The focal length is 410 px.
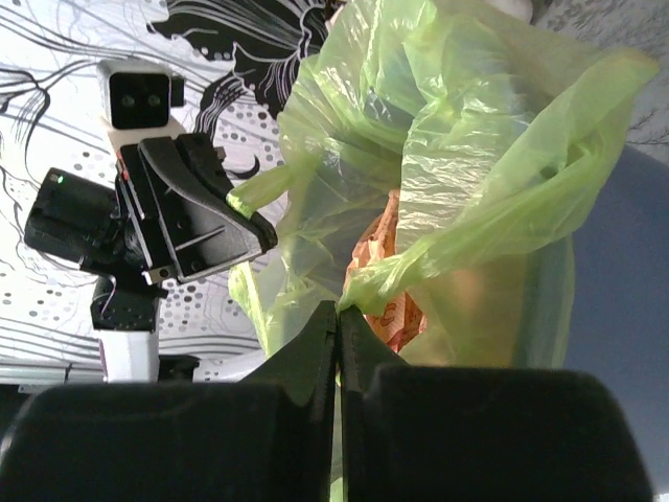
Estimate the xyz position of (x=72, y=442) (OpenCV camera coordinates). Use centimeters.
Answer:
(-2.1, 1.4, 3.1)

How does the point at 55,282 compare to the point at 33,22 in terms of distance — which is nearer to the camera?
the point at 33,22

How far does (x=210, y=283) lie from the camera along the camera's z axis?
2.714 feet

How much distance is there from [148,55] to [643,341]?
779 millimetres

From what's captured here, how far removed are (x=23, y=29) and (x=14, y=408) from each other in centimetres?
69.3

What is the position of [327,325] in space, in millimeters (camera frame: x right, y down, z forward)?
(-2, 19, 114)

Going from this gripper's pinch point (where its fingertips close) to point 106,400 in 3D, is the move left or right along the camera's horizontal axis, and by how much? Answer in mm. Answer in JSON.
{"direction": "left", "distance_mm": 19}

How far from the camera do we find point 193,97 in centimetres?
71.9

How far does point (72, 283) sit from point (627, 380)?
0.831 m

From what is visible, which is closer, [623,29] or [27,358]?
[623,29]

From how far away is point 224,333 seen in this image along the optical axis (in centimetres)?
86.8

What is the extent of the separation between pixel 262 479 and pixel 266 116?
802 millimetres

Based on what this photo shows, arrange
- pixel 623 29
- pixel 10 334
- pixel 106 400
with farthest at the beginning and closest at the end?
pixel 10 334
pixel 623 29
pixel 106 400

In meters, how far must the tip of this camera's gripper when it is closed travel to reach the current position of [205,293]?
0.733

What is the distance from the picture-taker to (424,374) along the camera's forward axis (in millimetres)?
34

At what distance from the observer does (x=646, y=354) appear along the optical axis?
0.328 m

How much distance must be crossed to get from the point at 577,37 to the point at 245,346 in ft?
2.577

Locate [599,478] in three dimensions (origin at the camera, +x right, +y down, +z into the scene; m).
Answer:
(0.019, 0.016, 0.029)

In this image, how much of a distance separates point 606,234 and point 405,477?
1.327 feet

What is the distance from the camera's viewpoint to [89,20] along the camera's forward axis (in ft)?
2.078

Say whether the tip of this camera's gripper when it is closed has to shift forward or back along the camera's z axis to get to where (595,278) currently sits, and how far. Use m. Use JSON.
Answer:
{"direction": "forward", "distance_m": 0.210}

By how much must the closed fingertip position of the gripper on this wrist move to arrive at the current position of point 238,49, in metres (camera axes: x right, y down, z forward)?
(-0.174, -0.388, 0.571)

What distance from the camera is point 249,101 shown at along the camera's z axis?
0.753 m

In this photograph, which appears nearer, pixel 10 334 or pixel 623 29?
pixel 623 29

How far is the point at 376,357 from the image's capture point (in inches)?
3.56

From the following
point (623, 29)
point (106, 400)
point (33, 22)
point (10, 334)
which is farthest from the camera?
point (10, 334)

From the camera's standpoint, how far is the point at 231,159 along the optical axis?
2.529ft
